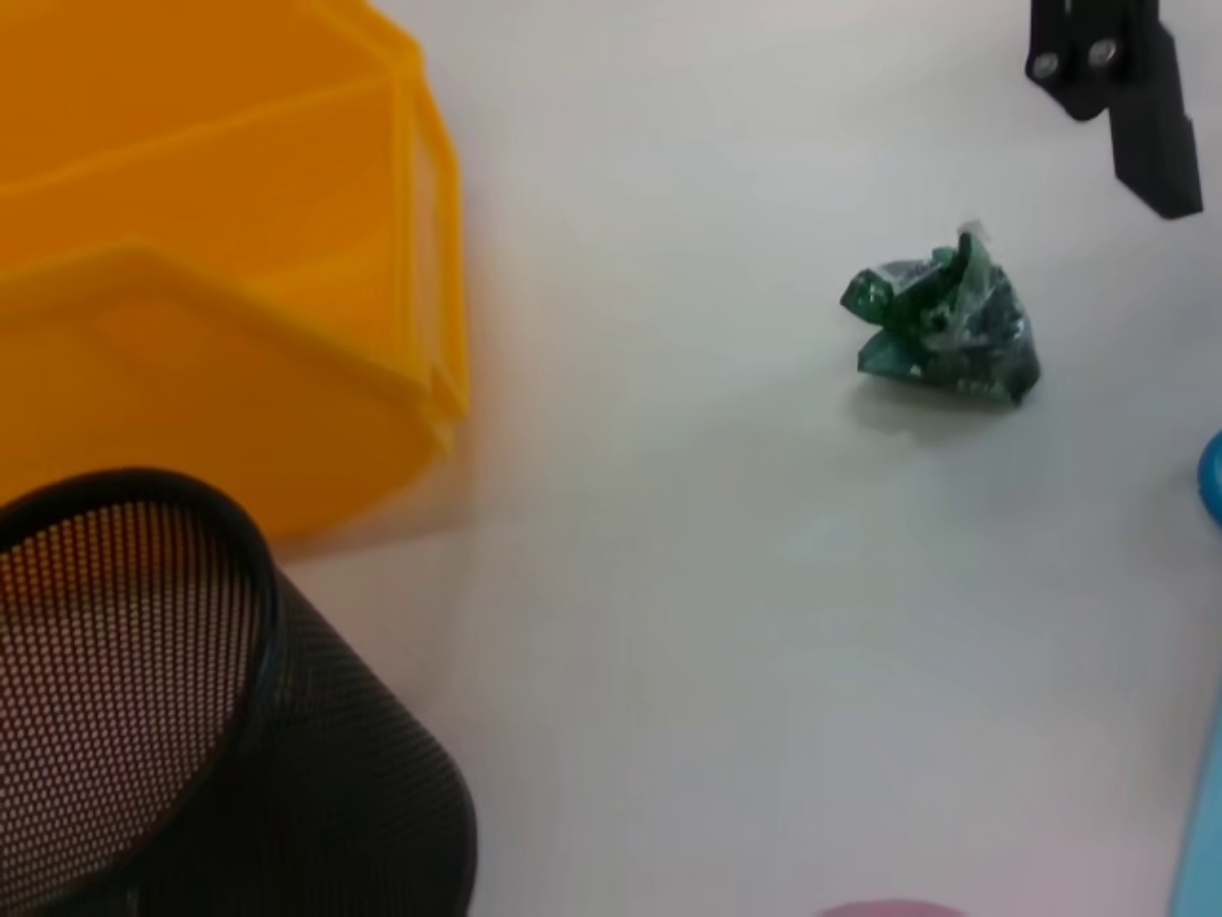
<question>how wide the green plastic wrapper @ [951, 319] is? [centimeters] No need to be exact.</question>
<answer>4 centimeters</answer>
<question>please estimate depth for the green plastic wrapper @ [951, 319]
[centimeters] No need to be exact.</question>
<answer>28 centimeters</answer>
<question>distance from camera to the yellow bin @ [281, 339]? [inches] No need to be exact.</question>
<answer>10 inches</answer>
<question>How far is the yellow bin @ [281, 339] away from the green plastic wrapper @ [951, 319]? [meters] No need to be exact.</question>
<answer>0.16 meters</answer>
